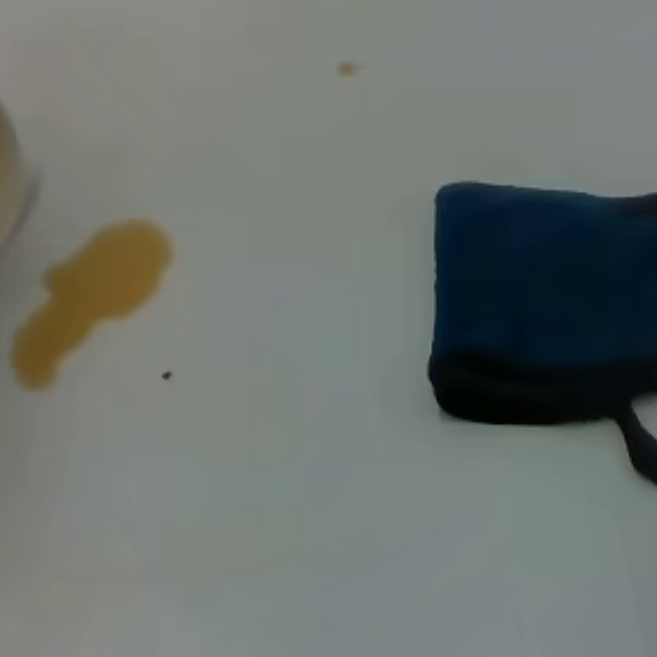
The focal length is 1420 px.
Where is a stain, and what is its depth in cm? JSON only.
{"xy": [113, 275], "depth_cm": 62.6}
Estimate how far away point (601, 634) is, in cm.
52.2
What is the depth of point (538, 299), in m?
0.587
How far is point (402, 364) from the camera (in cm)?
59.1
